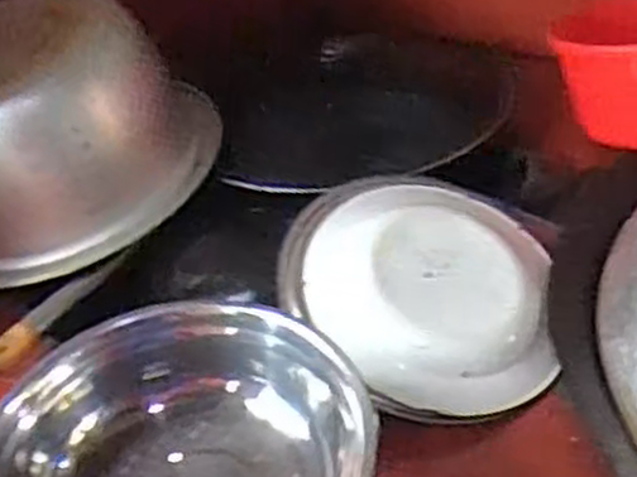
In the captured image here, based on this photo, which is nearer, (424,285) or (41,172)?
(424,285)

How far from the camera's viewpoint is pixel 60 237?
0.796 m

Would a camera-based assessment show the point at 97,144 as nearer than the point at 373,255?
No

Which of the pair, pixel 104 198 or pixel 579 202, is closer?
pixel 104 198

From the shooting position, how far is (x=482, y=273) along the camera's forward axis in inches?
28.22

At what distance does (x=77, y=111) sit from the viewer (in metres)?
0.798

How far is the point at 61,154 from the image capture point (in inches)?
31.01

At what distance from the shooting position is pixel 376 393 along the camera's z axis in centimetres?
67.4

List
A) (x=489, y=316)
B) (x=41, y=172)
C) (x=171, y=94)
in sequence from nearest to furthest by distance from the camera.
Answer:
(x=489, y=316)
(x=41, y=172)
(x=171, y=94)

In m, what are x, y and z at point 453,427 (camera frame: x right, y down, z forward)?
(0.098, 0.138, 0.684)

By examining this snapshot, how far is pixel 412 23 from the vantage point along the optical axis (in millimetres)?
970

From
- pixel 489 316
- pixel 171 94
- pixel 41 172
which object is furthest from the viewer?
pixel 171 94

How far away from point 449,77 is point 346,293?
0.355 meters

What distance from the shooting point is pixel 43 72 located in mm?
805

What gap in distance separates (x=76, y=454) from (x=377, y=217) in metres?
0.287

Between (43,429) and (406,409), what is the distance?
0.822ft

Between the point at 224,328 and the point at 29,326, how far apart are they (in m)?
0.282

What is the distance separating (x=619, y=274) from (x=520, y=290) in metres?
0.113

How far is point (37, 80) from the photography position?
80.1 cm

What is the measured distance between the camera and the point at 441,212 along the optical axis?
736mm

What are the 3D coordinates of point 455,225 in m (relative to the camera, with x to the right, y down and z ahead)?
(0.107, -0.010, 0.732)

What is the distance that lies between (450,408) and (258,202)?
283 mm

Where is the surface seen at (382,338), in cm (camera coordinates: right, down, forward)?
(4.6, 7.3, 68.6)
